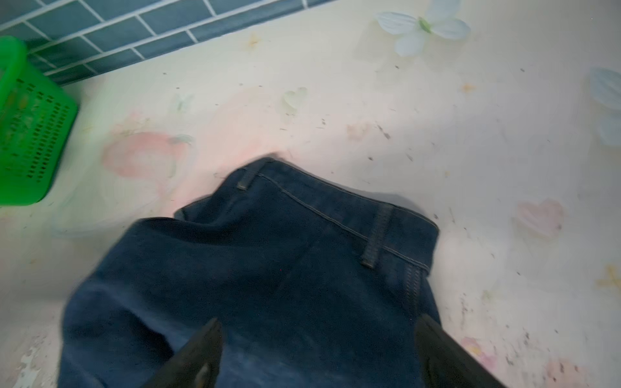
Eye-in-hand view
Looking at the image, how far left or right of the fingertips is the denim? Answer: 11 millimetres to the left.
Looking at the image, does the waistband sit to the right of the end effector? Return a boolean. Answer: True
